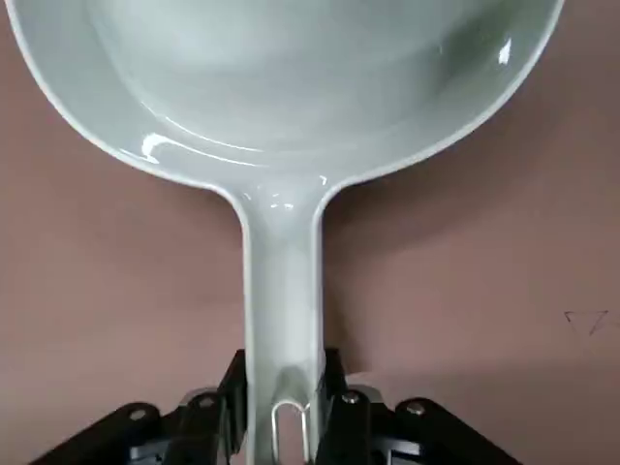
What's the length of the vector from the surface at [61, 235] to the surface at [471, 100], in metres? Tell me briefly.
Close to 0.224 meters.
Straight-line distance, the surface at [299, 350] to the surface at [142, 62], in metres? Tell me briefly.
About 0.163 meters.
I'd like the distance from the camera to the surface at [468, 386]. (Unit: metres) Answer in a sentence.
It's 0.212 meters away.
How far does the camera sit from the surface at [299, 350], in metres? Answer in a sentence.
The camera is 0.142 meters from the surface at [299, 350].
Can you tell how far the surface at [295, 280] is from the camera, in metres? Tell me briefly.
0.146 meters, roughly.
What is the distance between the camera and the surface at [530, 293], in metres? Answer in a sentence.
It's roughly 0.202 meters from the lens.
Now determine: the surface at [61, 235] or the surface at [471, 100], which is farther from the camera? Tell me briefly.
The surface at [61, 235], by depth.
How far back from the lens is the surface at [142, 62], in metres? Tell me briefly.
Close to 0.191 meters.
